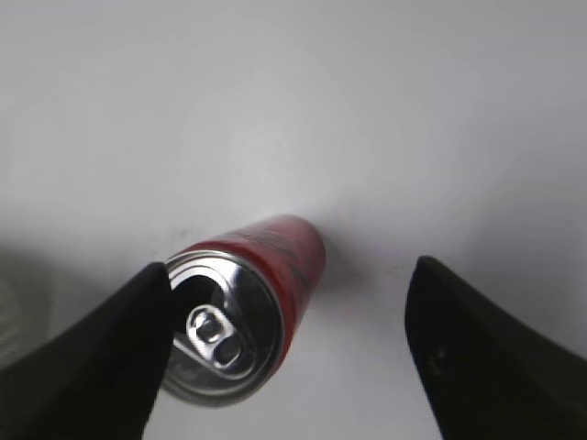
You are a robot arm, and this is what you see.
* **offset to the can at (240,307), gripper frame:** 1.4 centimetres to the left, 0.8 centimetres down, 0.6 centimetres forward
